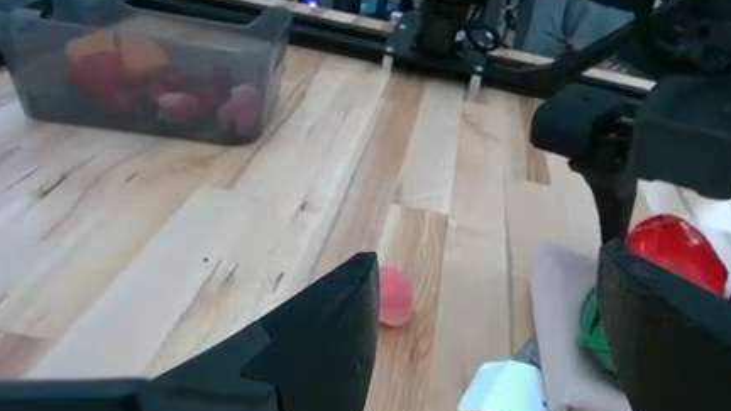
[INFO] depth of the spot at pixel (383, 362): 288 mm
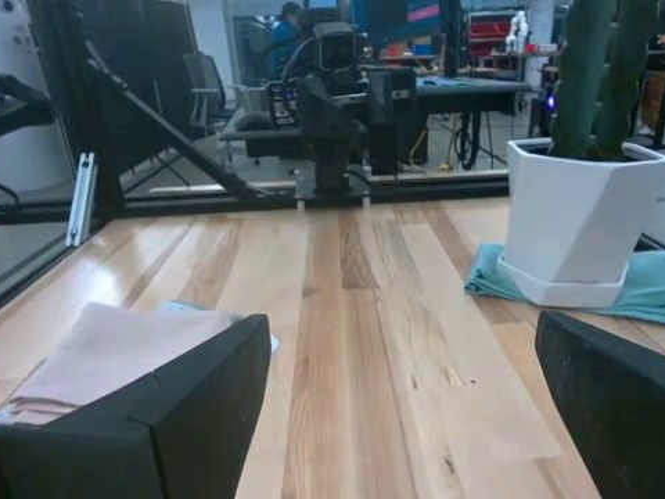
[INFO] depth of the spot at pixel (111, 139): 711 mm
